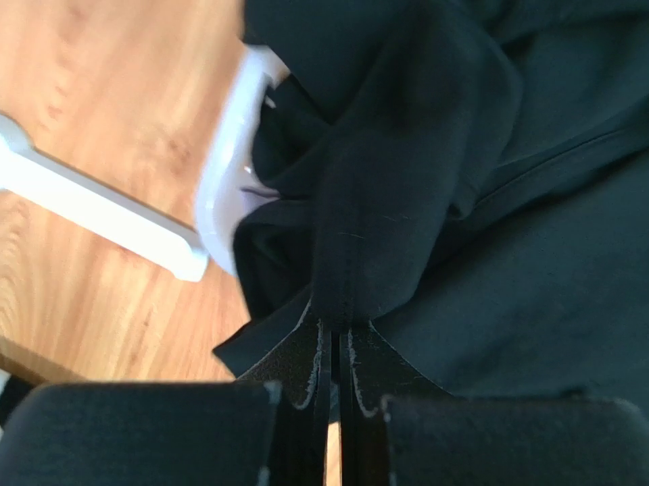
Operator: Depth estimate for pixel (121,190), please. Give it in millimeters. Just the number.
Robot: 348
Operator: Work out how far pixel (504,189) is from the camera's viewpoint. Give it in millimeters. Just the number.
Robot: 177
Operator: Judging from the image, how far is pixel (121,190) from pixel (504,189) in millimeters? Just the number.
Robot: 289
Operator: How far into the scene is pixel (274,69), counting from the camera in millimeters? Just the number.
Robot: 210
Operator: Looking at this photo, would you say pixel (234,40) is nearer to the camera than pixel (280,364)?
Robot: no
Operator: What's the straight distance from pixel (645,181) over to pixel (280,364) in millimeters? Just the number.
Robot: 165
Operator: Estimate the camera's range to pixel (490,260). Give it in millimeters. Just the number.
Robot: 177
